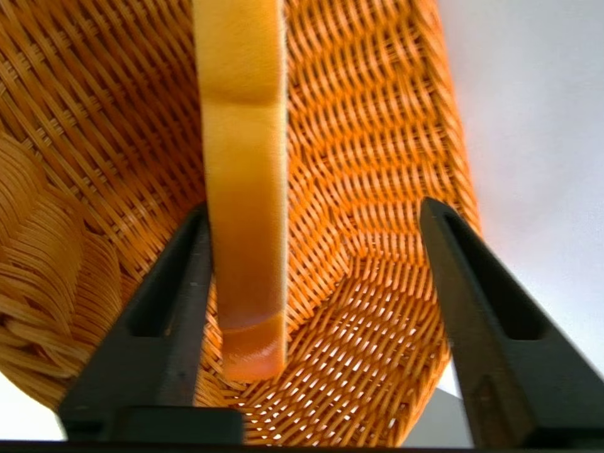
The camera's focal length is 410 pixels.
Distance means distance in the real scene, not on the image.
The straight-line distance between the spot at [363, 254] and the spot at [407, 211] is five centimetres.
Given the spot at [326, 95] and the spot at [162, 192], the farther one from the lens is the spot at [326, 95].
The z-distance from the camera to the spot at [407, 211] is twenty-four centimetres.
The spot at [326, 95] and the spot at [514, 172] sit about eleven centimetres from each other.
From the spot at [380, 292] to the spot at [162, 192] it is sixteen centimetres.
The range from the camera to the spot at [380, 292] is twenty-seven centimetres.
